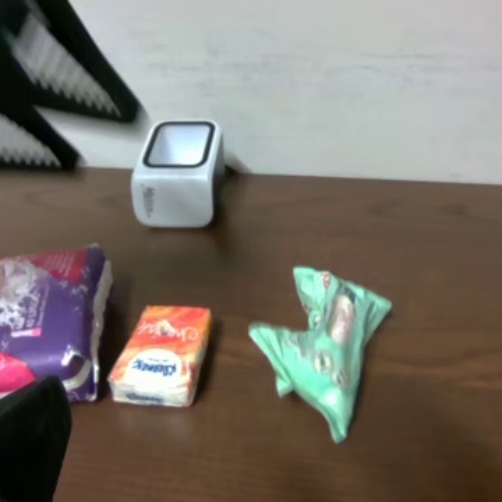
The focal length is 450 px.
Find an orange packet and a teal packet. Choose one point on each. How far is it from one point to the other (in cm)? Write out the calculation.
Orange packet: pixel (155, 374), depth: about 28.2 cm
Teal packet: pixel (315, 356), depth: about 27.8 cm
Offset in the image plane: about 10.1 cm
Depth offset = 28.2 - 27.8 = 0.4 cm
Distance = sqrt(offset in the image plane^2 + depth offset^2) = sqrt(10.1^2 + 0.4^2) = 10.1 cm
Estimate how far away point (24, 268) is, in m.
0.318
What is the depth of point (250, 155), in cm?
60.3
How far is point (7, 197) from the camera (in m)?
0.573
